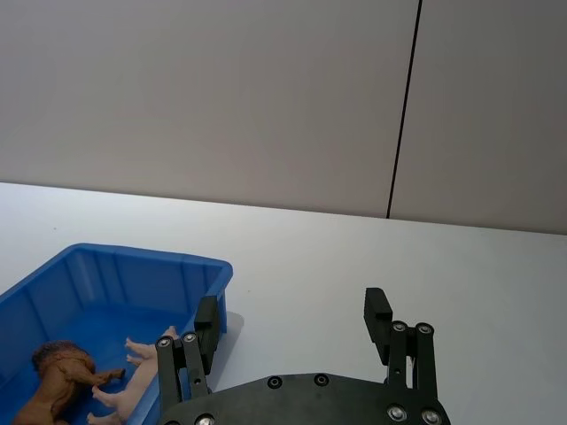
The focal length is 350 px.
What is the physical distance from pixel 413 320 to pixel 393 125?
276 millimetres

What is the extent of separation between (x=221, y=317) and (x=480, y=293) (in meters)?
0.298

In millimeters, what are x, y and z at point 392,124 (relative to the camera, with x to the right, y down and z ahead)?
(159, -128, 501)

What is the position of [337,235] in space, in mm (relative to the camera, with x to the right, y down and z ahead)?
(81, 34, 513)

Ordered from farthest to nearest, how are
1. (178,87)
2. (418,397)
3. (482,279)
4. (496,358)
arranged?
(178,87), (482,279), (496,358), (418,397)

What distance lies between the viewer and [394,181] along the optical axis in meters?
0.540

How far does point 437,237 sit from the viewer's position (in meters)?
0.506

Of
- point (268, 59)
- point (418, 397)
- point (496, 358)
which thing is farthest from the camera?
point (268, 59)

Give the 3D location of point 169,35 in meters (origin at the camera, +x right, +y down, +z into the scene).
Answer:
(-0.162, -0.255, 0.498)

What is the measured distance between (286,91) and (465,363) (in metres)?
0.402

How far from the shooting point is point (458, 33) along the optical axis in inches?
17.12

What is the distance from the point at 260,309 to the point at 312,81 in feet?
1.055

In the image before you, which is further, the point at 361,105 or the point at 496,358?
the point at 361,105

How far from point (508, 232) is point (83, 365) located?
560 millimetres

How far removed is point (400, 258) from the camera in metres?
0.465

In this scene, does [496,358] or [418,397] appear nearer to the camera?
[418,397]

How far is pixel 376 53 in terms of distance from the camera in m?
0.463

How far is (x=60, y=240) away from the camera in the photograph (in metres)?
0.499

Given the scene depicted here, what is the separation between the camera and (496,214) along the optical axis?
1.750 feet

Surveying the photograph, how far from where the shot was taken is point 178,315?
0.368 metres

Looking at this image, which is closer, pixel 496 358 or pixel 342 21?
pixel 496 358

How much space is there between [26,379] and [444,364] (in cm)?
37.0

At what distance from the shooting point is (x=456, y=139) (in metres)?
0.493
